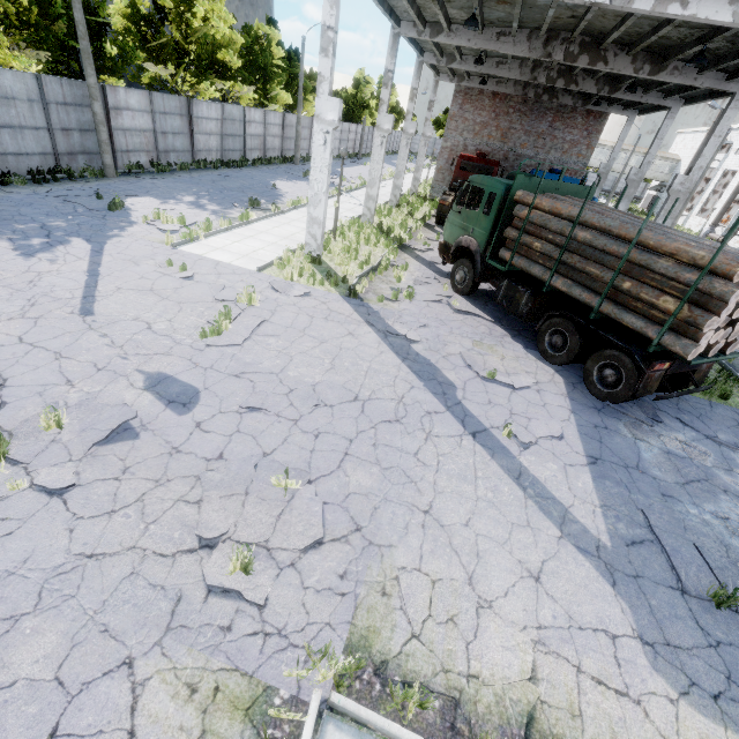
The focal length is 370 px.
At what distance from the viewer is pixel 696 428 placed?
8.45 meters

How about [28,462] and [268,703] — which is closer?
[268,703]

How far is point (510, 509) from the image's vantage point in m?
5.68

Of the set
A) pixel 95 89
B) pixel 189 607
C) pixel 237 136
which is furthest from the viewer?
pixel 237 136

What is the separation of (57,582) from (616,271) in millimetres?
10327

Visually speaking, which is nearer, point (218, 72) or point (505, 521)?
point (505, 521)

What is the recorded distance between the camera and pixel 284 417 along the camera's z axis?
21.3 feet

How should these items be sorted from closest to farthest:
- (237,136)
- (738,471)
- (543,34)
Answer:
(738,471) < (543,34) < (237,136)

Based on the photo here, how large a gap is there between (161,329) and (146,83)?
25.5 metres

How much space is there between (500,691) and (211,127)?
101ft

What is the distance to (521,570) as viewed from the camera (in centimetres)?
488

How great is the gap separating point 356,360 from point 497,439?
3408mm

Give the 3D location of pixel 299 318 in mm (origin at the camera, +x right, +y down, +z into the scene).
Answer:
(-1814, -1334, 9594)

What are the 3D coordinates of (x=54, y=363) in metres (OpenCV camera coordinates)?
(-5.62, -0.11, 6.61)

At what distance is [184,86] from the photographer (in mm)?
26266

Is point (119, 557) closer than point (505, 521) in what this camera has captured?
Yes

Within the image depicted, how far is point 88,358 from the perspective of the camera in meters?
6.87

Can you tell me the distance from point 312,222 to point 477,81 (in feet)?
69.8

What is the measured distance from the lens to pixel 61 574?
3.94 m

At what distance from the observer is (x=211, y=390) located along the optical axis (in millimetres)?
6723

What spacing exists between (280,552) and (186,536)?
1149 millimetres

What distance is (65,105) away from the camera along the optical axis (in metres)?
16.1

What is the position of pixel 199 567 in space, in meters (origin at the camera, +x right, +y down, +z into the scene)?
(-1.95, 2.27, 4.23)
